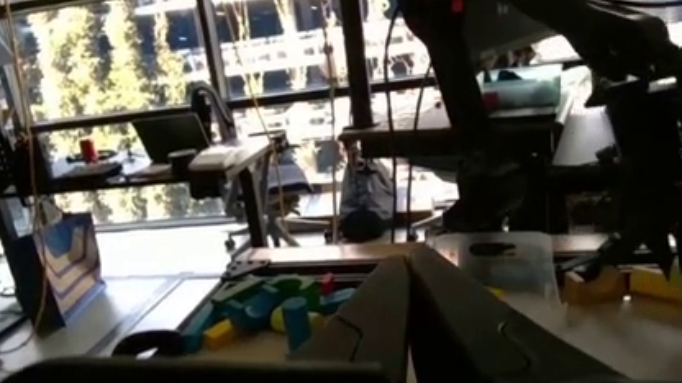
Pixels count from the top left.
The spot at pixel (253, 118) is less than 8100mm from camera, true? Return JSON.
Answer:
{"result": true}
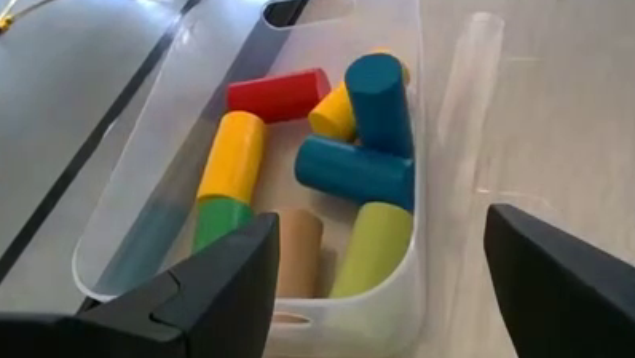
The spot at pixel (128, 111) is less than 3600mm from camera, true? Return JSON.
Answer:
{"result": true}
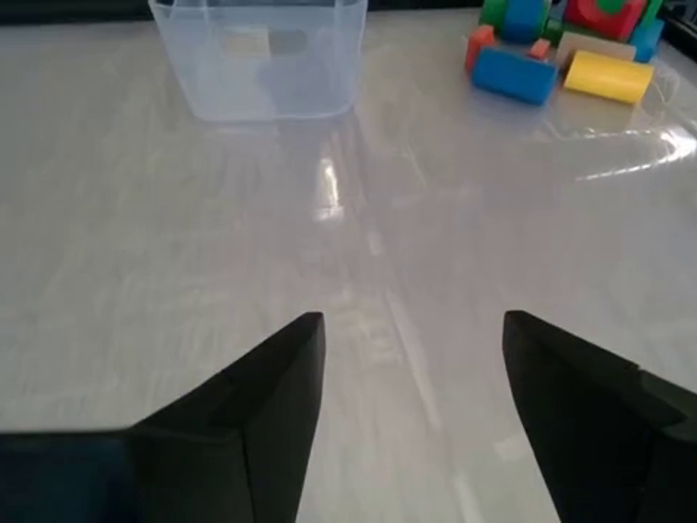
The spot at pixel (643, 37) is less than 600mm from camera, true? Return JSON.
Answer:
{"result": true}
